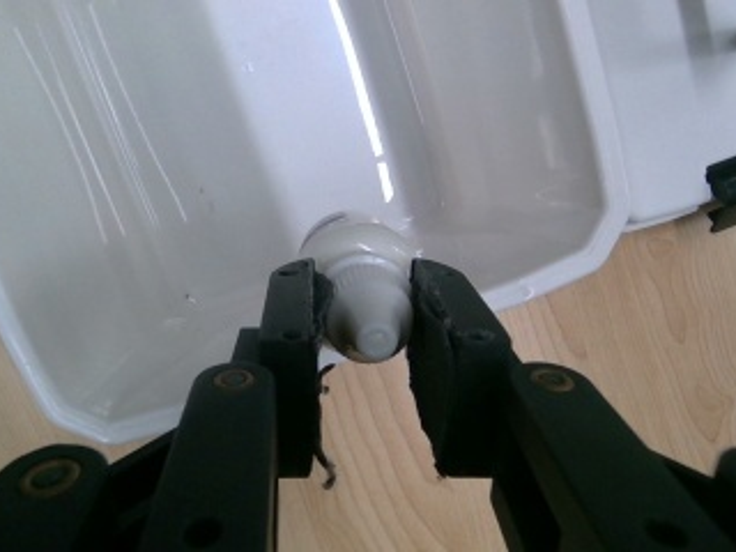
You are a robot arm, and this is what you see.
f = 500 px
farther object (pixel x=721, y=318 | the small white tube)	pixel x=721, y=318
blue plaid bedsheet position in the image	not in frame
